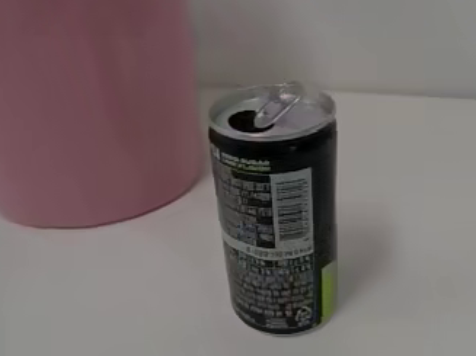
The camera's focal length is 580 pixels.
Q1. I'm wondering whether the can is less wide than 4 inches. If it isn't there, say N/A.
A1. Yes

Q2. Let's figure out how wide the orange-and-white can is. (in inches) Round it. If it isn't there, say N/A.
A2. N/A

